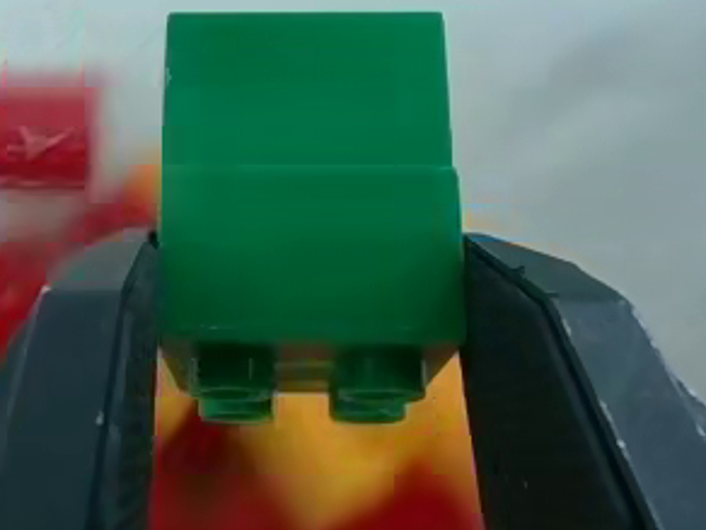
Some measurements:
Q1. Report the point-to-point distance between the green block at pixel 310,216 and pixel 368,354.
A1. about 1.5 centimeters

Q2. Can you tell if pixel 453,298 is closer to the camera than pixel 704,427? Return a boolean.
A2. false

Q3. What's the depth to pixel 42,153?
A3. about 24.0 centimeters

